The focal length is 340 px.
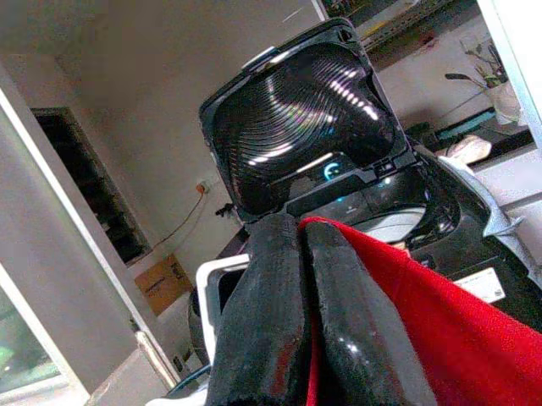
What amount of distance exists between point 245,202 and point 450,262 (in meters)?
0.67

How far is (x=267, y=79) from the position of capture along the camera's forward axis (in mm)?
962

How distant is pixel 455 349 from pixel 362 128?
838mm

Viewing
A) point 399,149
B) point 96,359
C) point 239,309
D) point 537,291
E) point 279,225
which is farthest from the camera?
point 399,149

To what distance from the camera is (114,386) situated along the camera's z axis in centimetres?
69.4

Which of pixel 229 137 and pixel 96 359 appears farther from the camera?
pixel 229 137

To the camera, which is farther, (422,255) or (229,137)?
(229,137)

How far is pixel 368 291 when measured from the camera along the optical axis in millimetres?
64

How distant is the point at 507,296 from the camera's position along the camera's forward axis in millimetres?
475

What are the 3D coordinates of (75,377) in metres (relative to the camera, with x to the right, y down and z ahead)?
(-0.366, 0.337, 0.641)

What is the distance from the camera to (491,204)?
20.50 inches

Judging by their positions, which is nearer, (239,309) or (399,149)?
(239,309)

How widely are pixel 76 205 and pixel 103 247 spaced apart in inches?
4.34

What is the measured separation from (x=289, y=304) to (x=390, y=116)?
2.999ft

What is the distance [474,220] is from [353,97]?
0.48 metres

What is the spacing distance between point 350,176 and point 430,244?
1.418 feet

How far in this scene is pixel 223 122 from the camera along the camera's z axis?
1.04m

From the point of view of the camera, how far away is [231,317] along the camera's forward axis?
63 millimetres

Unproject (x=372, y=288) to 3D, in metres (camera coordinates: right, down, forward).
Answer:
(0.019, 0.017, 0.065)

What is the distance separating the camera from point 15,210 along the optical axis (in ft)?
2.23

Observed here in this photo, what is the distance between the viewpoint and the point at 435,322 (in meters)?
0.10

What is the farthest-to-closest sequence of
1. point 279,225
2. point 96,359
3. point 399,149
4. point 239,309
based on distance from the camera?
point 399,149
point 96,359
point 279,225
point 239,309

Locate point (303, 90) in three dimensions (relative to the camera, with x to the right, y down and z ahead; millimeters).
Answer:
(89, -291, 923)
